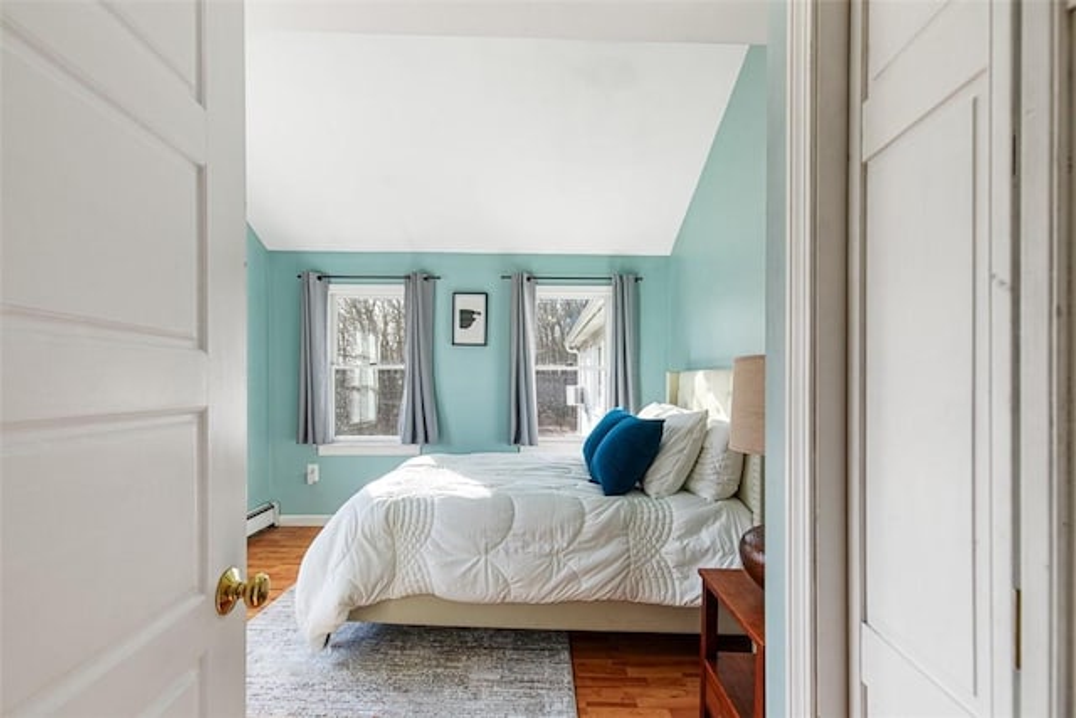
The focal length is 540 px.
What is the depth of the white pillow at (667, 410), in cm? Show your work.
Opposite edges: (640, 409), (691, 411)
Physical span ≈ 31.1 cm
Apparent span = √((691 − 640)² + (411 − 409)²) = 51 px
Depth = focal length × physical span / apparent span = 540 × 31.1 / 51 = 329.3 cm
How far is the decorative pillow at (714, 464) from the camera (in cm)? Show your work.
Opposite edges: (727, 421), (699, 497)
Physical span ≈ 36.0 cm
Apparent span = √((727 − 699)² + (497 − 421)²) = 81 px
Depth = focal length × physical span / apparent span = 540 × 36.0 / 81 = 240.0 cm
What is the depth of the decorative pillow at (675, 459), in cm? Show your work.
Opposite edges: (689, 410), (661, 498)
Physical span ≈ 42.6 cm
Apparent span = √((689 − 661)² + (498 − 410)²) = 92 px
Depth = focal length × physical span / apparent span = 540 × 42.6 / 92 = 250.0 cm
